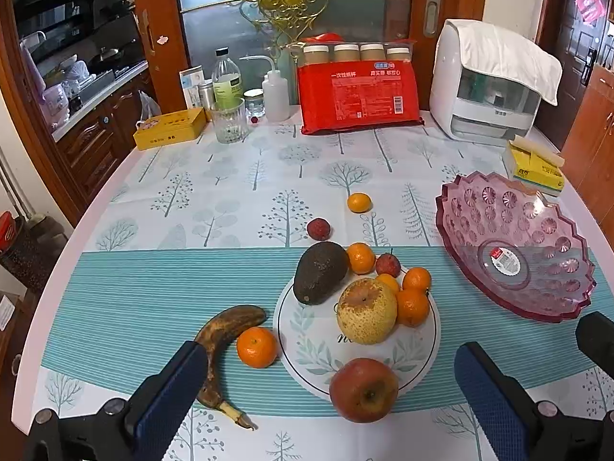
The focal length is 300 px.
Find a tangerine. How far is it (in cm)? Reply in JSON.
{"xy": [256, 343], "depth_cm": 29.3}
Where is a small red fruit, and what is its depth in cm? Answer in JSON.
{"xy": [317, 228], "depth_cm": 40.6}
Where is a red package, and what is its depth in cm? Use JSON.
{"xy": [347, 94], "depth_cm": 55.3}
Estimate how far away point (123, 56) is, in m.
1.289
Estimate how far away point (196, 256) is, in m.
0.406
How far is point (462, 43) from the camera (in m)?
0.414
